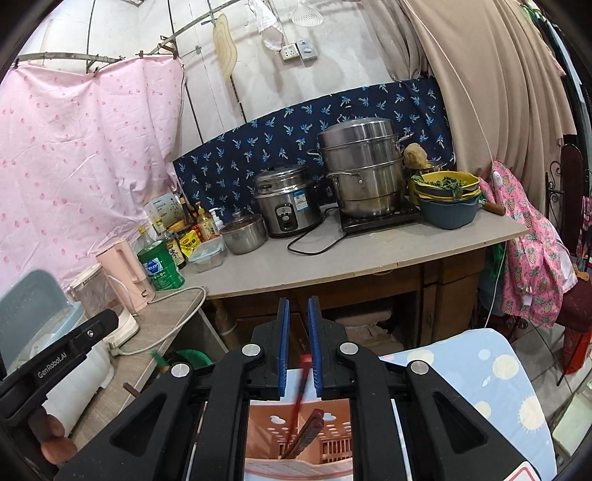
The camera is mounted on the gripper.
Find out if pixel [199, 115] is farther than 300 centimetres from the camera No
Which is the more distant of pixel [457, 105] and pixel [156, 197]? pixel [156, 197]
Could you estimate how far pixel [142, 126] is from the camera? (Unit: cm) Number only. 80
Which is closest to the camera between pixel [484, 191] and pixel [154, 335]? pixel [154, 335]
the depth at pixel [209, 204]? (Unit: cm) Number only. 120
